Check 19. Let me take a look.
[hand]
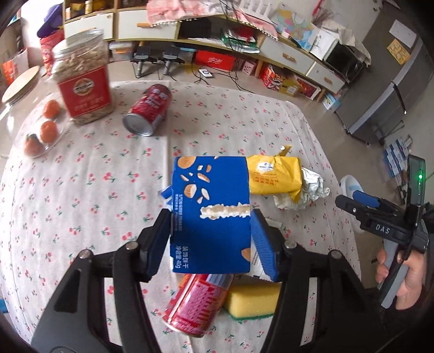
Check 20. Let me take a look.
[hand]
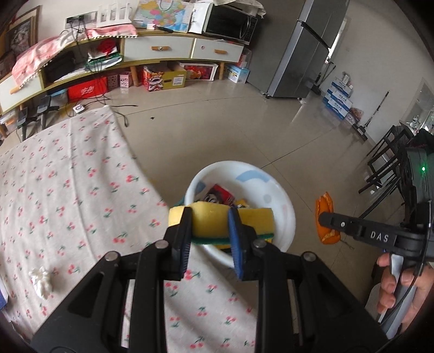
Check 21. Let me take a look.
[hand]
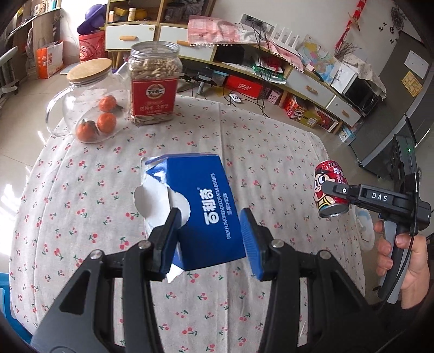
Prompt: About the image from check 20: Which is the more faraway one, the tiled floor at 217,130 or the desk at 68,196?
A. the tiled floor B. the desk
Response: A

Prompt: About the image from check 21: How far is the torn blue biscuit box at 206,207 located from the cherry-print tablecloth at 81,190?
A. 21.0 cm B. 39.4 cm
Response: A

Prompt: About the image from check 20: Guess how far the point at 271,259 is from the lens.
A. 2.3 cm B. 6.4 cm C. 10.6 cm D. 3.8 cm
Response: B

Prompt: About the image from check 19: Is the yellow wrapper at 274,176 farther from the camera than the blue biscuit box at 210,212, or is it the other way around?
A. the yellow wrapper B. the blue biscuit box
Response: A

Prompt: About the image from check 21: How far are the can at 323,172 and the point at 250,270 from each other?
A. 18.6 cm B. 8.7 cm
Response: A

